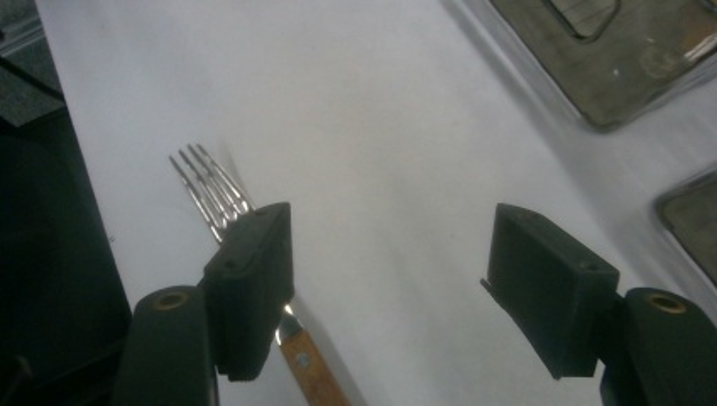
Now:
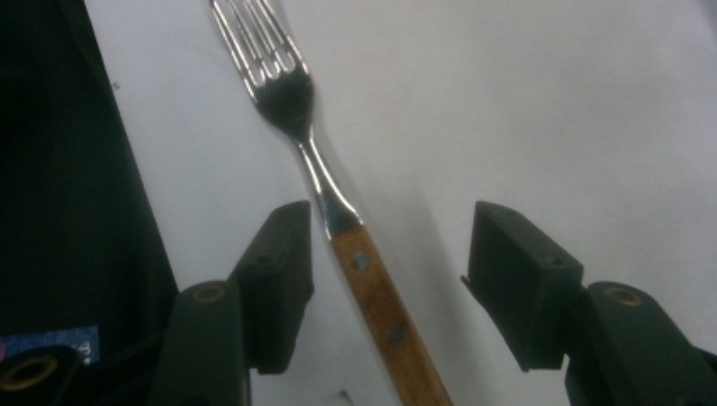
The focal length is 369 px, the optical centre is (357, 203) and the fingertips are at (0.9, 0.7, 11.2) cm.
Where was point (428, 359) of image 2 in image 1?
out of view
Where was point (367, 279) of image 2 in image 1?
[309, 375]
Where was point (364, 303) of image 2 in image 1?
[308, 395]
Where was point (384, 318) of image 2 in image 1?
[325, 405]
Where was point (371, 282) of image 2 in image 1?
[312, 376]
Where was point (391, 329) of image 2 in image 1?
out of view
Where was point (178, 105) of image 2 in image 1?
[160, 251]
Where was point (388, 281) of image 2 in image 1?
[327, 375]
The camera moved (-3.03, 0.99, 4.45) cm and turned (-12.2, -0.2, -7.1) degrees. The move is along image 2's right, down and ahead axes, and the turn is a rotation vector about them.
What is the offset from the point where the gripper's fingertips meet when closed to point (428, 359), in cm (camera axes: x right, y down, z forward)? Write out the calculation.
In image 1: out of view, so can't triangulate
Depth by eye ≈ 12.5 cm
Right of the camera = (x − centre x) × depth ÷ focal length = (428 − 357) × 12.5 ÷ 369 = 2.4 cm
Down from the camera = (y − centre y) × depth ÷ focal length = (359 − 203) × 12.5 ÷ 369 = 5.3 cm
Offset = (right, down, depth) − fingertips = (2.4, 5.3, 12.5) − (0.9, 0.7, 11.2) = (1.5, 4.6, 1.3) cm
Would the fingertips close on that exact spot? no
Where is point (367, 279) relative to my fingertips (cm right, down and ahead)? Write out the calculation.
In image 1: (309, 375)
Lens distortion: small
Without the rotation = (309, 375) rotated by (12.2, 0.2, 7.1) degrees = (299, 280)
Shift in x = 299 − 367 = -68 px
Pixels from centre = 299 − 357 = -58 px
Depth = (focal length × move right − pixels from centre × move ahead) ÷ shift = (369 × (-3.03) − (-58) × 4.45) ÷ (-68) = (-1118.07 − (-258.1)) ÷ (-68) = -859.97 ÷ (-68) = 12.6 cm
Right of the camera = (x − centre x) × depth ÷ focal length = (367 − 357) × 12.6 ÷ 369 = 0.3 cm
Down from the camera = (y − centre y) × depth ÷ focal length = (279 − 203) × 12.6 ÷ 369 = 2.6 cm
Offset = (right, down, depth) − fingertips = (0.3, 2.6, 12.6) − (0.9, 0.7, 11.2) = (-0.6, 1.9, 1.4) cm
Would the fingertips close on that exact spot? no
